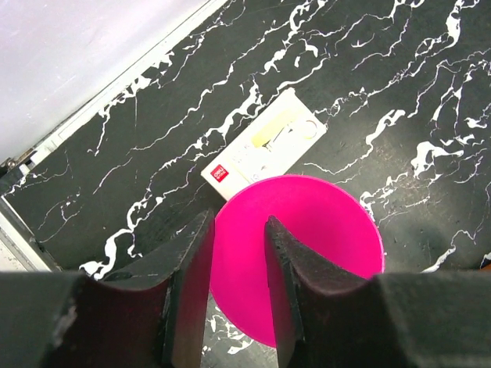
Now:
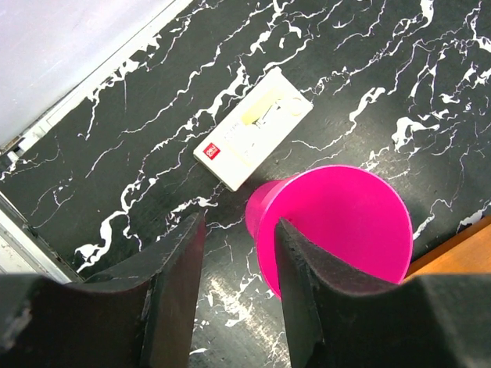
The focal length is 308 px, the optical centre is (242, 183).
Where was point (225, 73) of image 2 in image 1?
[237, 91]
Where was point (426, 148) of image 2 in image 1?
[448, 175]
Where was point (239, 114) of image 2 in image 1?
[250, 135]
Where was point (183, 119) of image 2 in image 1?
[192, 137]
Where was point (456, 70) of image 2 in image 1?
[483, 93]
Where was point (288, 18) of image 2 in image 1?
[304, 36]
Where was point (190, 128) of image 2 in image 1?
[199, 147]
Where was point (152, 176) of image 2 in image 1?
[159, 195]
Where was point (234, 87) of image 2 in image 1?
[246, 107]
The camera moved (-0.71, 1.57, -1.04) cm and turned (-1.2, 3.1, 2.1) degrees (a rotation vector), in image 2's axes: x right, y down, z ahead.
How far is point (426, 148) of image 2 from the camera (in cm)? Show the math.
Match in image 1: (448, 175)
Lens distortion: small
With the camera's turn undone = (448, 175) rotated by (1.2, -3.1, -2.1) degrees = (424, 162)
Parallax in y = 162 - 148 = 14 px
Pixels from centre = 162 - 183 = -21 px
Depth = (focal length * move down - pixels from centre * move ahead) / parallax = (308 * 1.57 - (-21) * (-1.04)) / 14 = (483.56 - 21.84) / 14 = 461.72 / 14 = 33.0 cm
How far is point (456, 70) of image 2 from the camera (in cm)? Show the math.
Match in image 1: (483, 93)
Lens distortion: small
With the camera's turn undone = (483, 93) rotated by (1.2, -3.1, -2.1) degrees = (455, 81)
Parallax in y = 81 - 70 = 11 px
Pixels from centre = 81 - 183 = -102 px
Depth = (focal length * move down - pixels from centre * move ahead) / parallax = (308 * 1.57 - (-102) * (-1.04)) / 11 = (483.56 - 106.08) / 11 = 377.48 / 11 = 34.3 cm
